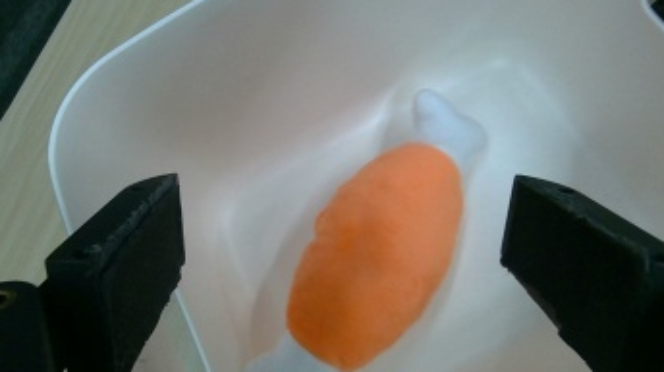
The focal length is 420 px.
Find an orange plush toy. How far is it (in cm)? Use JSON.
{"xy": [377, 259], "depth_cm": 20.6}
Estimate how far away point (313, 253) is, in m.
0.215
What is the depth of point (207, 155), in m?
0.237
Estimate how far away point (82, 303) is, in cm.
6.3
